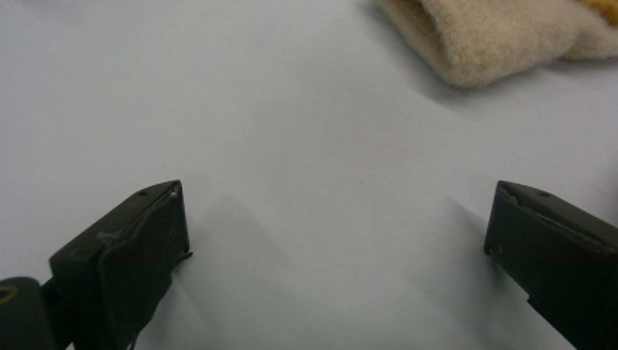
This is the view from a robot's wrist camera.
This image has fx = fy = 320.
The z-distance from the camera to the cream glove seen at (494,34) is 11.3 cm.
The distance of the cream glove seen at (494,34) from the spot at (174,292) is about 13.9 cm.
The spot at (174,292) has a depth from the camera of 9.6 cm.
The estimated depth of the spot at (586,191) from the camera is 11.0 cm.
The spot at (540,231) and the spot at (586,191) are 6.2 cm apart.
